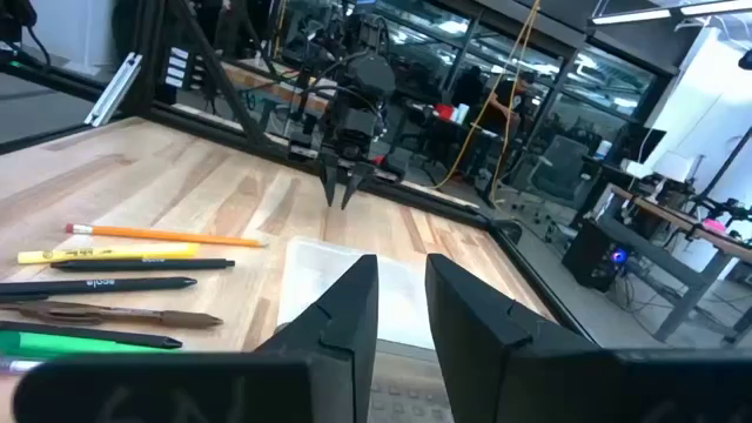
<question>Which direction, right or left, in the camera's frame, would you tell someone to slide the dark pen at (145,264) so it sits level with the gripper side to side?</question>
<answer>right</answer>
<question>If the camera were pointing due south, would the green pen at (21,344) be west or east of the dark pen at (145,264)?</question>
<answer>east</answer>
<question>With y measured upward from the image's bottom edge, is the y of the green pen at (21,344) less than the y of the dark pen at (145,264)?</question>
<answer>yes</answer>
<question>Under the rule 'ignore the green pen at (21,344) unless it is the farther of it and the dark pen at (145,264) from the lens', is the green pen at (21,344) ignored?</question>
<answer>yes</answer>
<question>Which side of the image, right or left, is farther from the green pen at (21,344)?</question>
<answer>right</answer>
